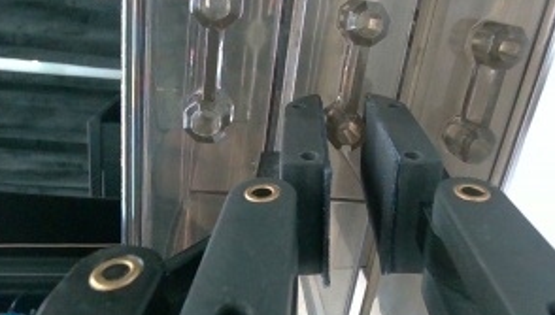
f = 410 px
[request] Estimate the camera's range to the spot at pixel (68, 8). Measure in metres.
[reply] The spot at pixel (68, 8) sits about 1.687 m away.
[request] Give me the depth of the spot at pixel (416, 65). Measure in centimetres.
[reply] Around 9.3 cm.
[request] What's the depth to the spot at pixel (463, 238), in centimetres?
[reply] 6.2 cm or so.
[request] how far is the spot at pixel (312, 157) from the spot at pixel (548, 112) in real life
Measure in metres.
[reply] Close to 0.069 m.
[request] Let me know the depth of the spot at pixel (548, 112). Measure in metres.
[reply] I'd say 0.103 m.
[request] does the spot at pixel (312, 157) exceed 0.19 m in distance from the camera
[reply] no
